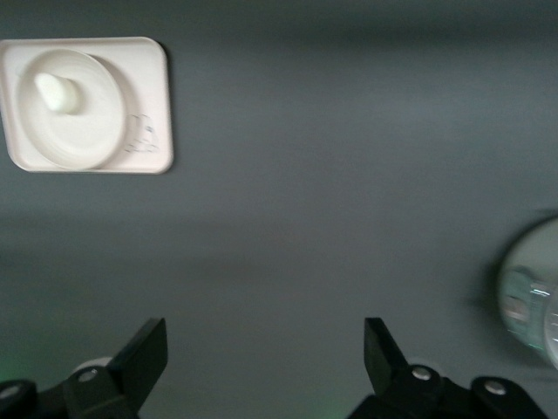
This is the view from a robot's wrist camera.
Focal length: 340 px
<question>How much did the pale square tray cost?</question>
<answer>I can't tell its price from the photo.</answer>
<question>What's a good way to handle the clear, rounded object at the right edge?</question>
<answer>Gently, with a light, steady grip</answer>
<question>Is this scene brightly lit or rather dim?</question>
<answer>Rather dim</answer>
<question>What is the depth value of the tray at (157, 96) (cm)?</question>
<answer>56.4 cm</answer>
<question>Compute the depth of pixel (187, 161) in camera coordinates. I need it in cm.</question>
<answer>58.9 cm</answer>
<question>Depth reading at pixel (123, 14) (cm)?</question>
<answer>54.6 cm</answer>
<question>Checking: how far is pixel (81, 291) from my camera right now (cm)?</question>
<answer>67.0 cm</answer>
